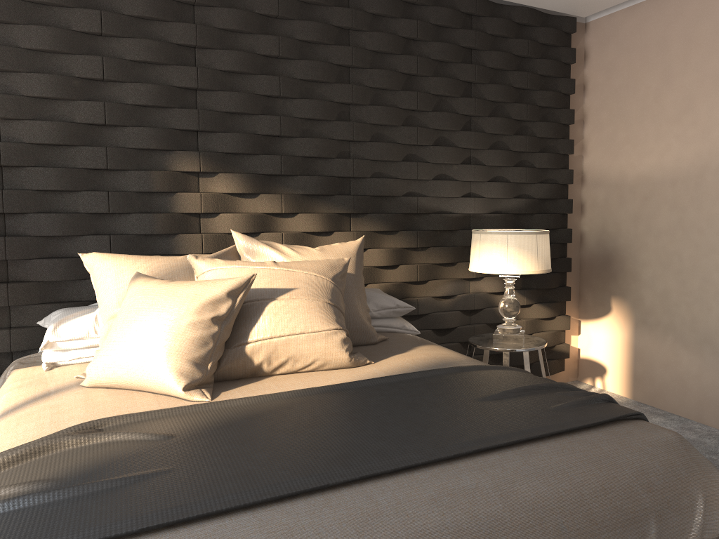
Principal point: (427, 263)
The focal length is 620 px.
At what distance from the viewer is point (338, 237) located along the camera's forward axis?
11.1 ft

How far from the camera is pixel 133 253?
2.88 metres

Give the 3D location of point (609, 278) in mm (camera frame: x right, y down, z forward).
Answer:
(1219, 100, 4128)

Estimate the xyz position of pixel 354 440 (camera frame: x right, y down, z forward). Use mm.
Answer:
(-186, 448, 1563)

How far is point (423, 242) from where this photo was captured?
3633mm

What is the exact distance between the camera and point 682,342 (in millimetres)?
3635

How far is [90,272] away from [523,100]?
2.71 meters

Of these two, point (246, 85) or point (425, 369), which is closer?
point (425, 369)

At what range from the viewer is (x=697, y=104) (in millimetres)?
3486

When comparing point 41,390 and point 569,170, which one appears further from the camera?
point 569,170

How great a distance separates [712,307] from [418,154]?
6.14 ft

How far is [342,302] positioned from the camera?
2.47 metres

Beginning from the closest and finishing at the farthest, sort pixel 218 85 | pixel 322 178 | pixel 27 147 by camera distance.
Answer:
pixel 27 147 < pixel 218 85 < pixel 322 178

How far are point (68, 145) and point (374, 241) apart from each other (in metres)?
1.55

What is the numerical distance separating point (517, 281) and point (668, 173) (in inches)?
44.7

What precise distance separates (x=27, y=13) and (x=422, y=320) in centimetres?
243

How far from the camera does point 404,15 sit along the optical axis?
349 cm

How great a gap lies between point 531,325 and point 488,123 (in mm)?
1346

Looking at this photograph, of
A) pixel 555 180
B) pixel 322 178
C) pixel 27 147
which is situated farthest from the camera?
pixel 555 180

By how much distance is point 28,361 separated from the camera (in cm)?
258

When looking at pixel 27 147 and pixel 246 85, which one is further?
pixel 246 85

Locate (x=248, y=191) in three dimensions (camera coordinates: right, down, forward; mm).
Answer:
(-898, -360, 3109)

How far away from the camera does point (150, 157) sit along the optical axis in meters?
2.91
